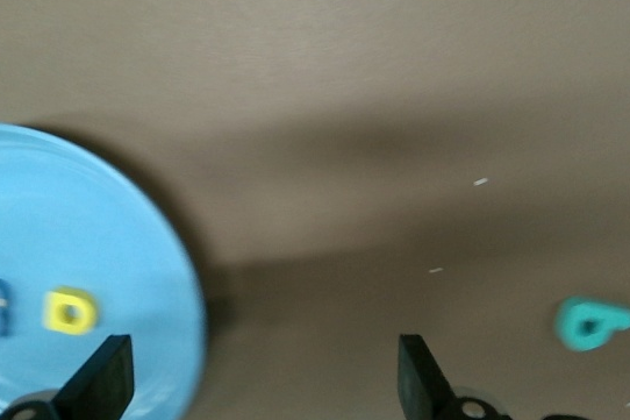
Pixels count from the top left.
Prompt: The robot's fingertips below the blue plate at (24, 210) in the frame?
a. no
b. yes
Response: b

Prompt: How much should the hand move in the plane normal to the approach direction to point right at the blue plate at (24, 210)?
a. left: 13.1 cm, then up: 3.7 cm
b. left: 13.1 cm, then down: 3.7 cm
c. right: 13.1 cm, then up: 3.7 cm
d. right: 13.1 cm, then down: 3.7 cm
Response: a

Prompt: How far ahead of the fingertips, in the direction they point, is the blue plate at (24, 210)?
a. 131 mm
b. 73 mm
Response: b

